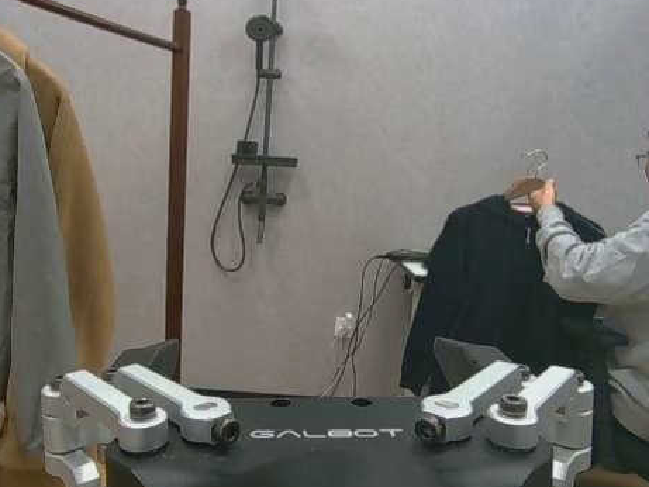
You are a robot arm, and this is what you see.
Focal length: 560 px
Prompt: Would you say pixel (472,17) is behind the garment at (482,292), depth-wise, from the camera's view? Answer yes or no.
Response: yes

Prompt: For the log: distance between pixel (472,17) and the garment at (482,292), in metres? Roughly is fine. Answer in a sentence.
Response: Between pixel (472,17) and the garment at (482,292), the distance is 1.30 metres.

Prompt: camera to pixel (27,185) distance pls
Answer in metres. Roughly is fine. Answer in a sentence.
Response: Measured from the camera, pixel (27,185) is 0.83 metres away.

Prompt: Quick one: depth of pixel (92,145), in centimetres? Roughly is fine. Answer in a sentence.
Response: Along the camera's viewing axis, pixel (92,145) is 230 centimetres out.

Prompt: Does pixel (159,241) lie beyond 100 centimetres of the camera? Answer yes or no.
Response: yes

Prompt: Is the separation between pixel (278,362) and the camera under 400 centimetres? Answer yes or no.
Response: yes

